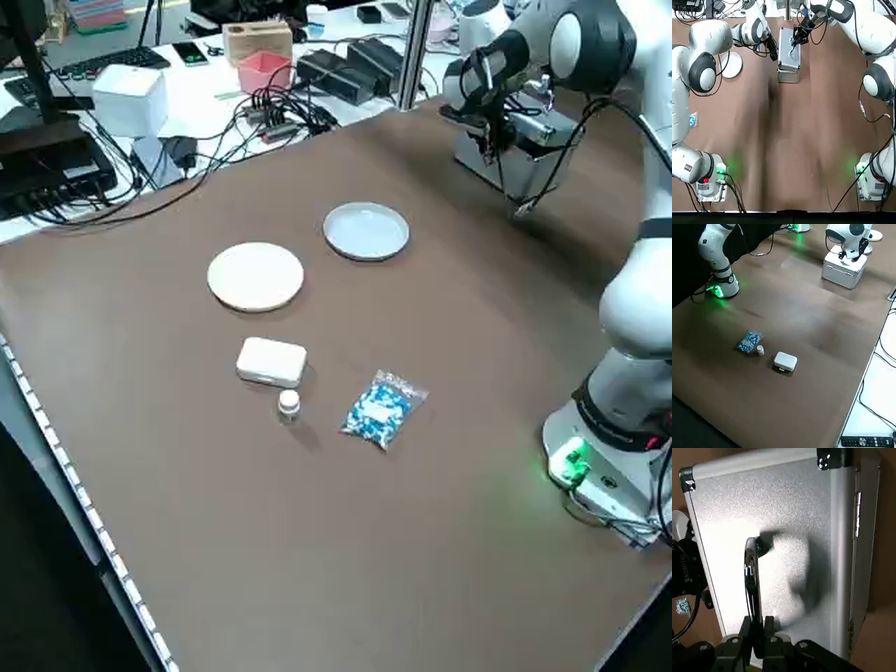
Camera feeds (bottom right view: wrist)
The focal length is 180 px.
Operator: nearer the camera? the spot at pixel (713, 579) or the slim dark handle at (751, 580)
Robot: The slim dark handle at (751, 580).
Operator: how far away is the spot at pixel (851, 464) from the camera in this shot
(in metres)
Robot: Approximately 0.124m.
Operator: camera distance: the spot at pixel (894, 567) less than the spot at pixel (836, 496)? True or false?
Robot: False.
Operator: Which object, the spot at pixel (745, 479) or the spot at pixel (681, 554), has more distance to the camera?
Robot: The spot at pixel (681, 554).
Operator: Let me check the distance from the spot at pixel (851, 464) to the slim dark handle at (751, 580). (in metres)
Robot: Approximately 0.105m.
